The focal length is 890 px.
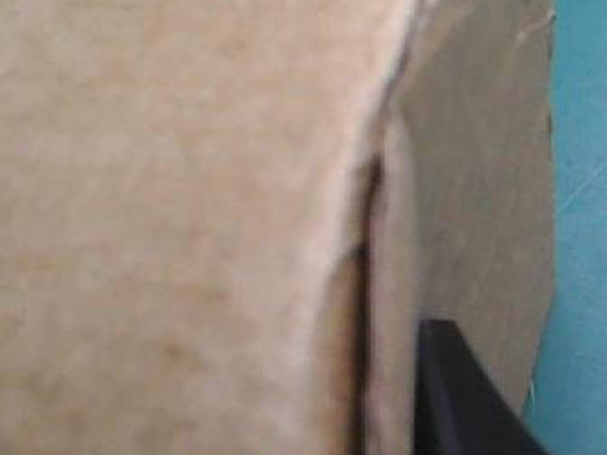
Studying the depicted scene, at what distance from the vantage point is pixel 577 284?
0.24 metres

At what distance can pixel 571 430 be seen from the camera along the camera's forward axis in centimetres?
22.9

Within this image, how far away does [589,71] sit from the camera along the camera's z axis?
25.8cm

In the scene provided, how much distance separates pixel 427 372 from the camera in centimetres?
10.2

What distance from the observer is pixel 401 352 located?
9.3 cm

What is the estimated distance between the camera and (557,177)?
25.0 cm

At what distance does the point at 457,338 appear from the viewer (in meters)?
0.11
